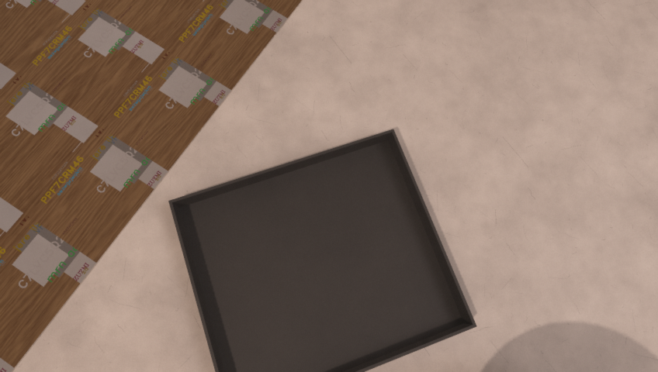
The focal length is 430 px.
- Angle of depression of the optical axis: 74 deg
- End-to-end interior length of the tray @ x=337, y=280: 22 cm
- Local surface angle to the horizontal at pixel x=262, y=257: 0 deg
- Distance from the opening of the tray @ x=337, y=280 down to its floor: 2 cm
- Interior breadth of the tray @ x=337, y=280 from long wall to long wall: 20 cm
